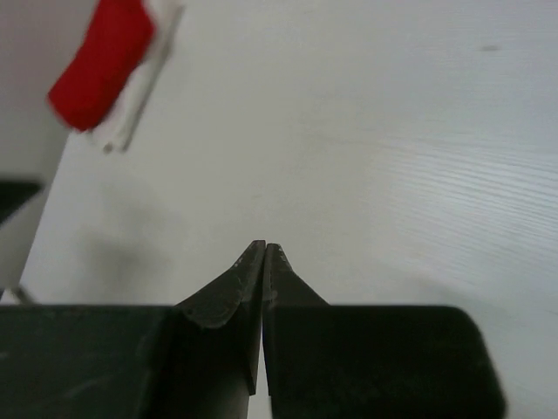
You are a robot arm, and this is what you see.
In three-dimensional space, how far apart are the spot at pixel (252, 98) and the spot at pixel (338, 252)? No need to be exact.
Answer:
9 inches
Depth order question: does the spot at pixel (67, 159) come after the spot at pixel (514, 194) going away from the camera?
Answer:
yes
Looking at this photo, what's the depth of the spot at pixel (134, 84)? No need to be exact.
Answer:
21 inches
